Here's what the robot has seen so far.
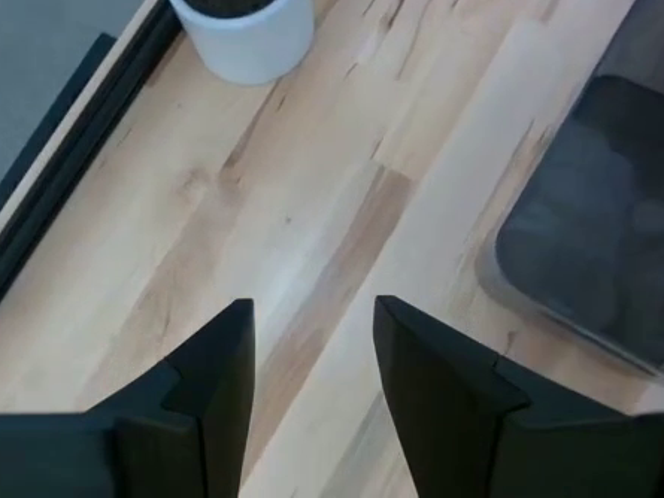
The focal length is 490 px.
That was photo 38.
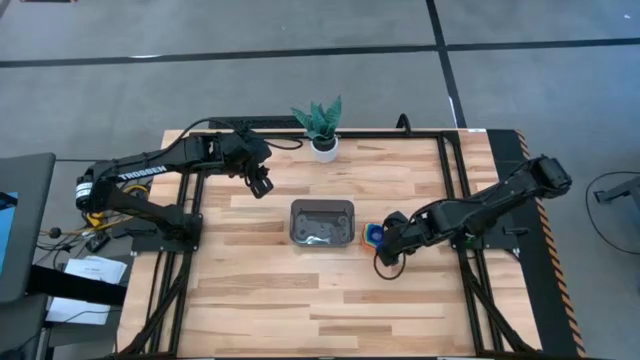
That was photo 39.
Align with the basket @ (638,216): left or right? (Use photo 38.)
Right

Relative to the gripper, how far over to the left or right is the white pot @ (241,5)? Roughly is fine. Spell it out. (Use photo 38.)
Three centimetres left

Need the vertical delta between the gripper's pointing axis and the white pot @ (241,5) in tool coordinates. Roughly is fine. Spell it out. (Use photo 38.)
Nine centimetres up

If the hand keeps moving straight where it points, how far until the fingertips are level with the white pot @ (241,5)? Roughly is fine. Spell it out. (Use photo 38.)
Twenty-five centimetres

